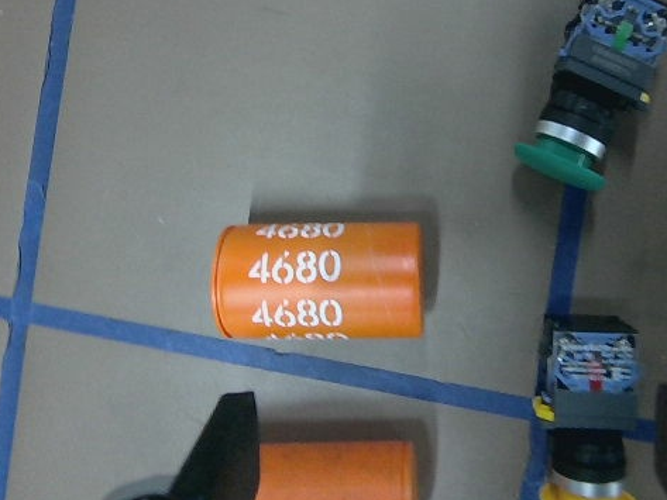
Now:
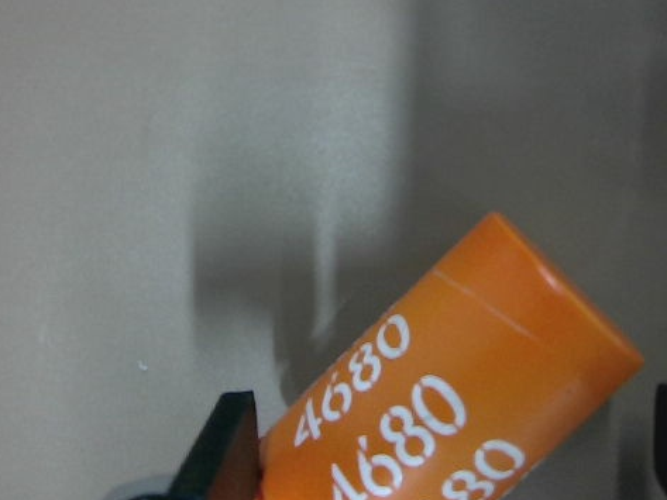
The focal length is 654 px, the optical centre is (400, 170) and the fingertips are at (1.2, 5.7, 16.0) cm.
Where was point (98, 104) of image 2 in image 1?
[157, 63]
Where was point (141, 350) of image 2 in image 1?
[162, 210]
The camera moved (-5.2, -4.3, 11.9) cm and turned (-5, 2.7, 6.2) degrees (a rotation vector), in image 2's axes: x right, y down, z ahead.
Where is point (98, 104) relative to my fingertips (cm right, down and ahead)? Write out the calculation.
Same point in image 1: (157, 63)
Lens distortion: small
With the camera's turn undone = (157, 63) rotated by (5, -2.7, -6.2) degrees = (103, 31)
Disparity in y = 31 − 104 = -73 px
Pixels from centre = 31 − 170 = -139 px
Depth = (focal length × move down − pixels from centre × move ahead) / disparity = (654 × (-4.3) − (-139) × 11.9) / (-73) = (-2812.2 − (-1654.1)) / (-73) = -1158.1 / (-73) = 15.9 cm
Right of the camera = (x − centre x) × depth / focal length = (98 − 400) × 15.9 / 654 = -7.3 cm
Down from the camera = (y − centre y) × depth / focal length = (104 − 170) × 15.9 / 654 = -1.6 cm
From the fingertips = (right, down, depth) − fingertips = (-7.3, -1.6, 15.9) − (1.2, 5.7, 16.0) = (-8.5, -7.3, -0.1) cm
Would closing now pinch that exact spot? no
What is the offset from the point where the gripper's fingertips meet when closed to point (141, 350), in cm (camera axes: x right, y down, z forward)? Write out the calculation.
Same point in image 1: (162, 210)
Lens distortion: small
With the camera's turn undone = (162, 210) rotated by (5, -2.7, -6.2) degrees = (130, 181)
Disparity in y = 181 − 350 = -169 px
Pixels from centre = 181 − 170 = 11 px
Depth = (focal length × move down − pixels from centre × move ahead) / disparity = (654 × (-4.3) − 11 × 11.9) / (-169) = (-2812.2 − 130.9) / (-169) = -2943.1 / (-169) = 17.4 cm
Right of the camera = (x − centre x) × depth / focal length = (141 − 400) × 17.4 / 654 = -6.9 cm
Down from the camera = (y − centre y) × depth / focal length = (350 − 170) × 17.4 / 654 = 4.8 cm
From the fingertips = (right, down, depth) − fingertips = (-6.9, 4.8, 17.4) − (1.2, 5.7, 16.0) = (-8.1, -0.9, 1.4) cm
Would closing now pinch that exact spot? no
